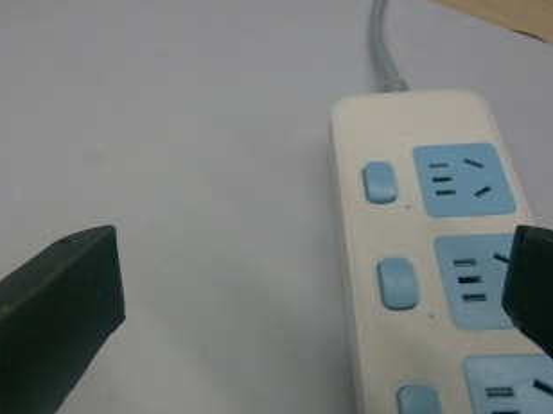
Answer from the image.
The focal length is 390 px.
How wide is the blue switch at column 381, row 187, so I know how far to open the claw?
1.2 centimeters
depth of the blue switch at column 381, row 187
15.4 centimeters
